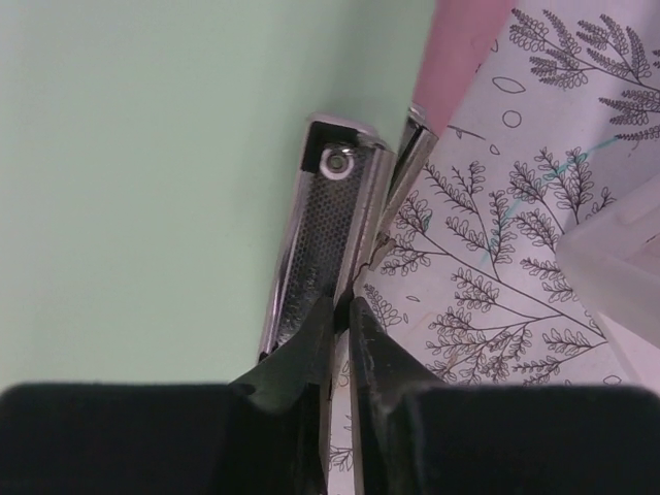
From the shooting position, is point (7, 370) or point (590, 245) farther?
point (7, 370)

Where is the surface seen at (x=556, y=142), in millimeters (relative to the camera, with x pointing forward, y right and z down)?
(151, 78, -36)

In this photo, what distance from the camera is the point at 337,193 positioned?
14.1 cm

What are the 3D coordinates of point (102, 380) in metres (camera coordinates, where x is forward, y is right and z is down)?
(0.178, -0.090, 0.052)

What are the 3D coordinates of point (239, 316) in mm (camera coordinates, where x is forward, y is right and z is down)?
(166, -33, 25)

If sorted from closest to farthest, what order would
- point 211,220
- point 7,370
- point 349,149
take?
point 349,149
point 211,220
point 7,370

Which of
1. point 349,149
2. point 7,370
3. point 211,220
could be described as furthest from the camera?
point 7,370

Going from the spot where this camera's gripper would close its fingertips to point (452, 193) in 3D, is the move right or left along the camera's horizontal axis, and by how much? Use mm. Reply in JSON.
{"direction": "right", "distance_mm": 39}

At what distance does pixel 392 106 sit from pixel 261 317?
0.088 metres

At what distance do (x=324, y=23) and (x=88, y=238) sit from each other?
4.49 inches

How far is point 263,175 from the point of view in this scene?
156 mm

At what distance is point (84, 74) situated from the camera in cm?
15.7

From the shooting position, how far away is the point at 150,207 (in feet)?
0.531

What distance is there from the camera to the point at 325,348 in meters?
0.103

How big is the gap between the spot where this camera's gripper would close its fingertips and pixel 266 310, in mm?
29

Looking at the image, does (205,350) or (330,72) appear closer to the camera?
(330,72)

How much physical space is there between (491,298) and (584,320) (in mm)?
36

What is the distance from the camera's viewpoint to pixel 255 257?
16.1 centimetres

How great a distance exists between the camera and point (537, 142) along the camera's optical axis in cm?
15.2

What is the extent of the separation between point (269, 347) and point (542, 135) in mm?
120

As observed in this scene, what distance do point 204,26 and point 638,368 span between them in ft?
0.636

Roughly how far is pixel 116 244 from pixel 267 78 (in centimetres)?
8.2

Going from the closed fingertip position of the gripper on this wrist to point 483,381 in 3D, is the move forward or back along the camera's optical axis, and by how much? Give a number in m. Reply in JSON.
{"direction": "forward", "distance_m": 0.019}

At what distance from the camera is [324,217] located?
14.3 centimetres

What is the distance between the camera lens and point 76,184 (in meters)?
0.163

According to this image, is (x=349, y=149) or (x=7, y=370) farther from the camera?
(x=7, y=370)

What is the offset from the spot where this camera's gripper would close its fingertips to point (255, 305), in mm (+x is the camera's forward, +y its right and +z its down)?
(16, -32, 1)
